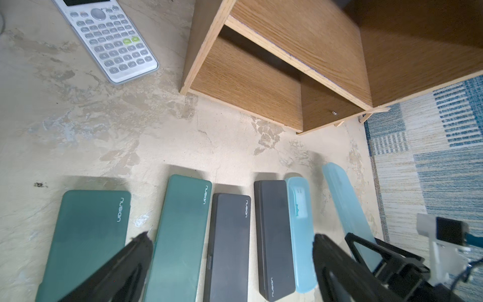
Tell me the gap between the fingertips and the white calculator at (109, 39).
approx. 0.318 metres

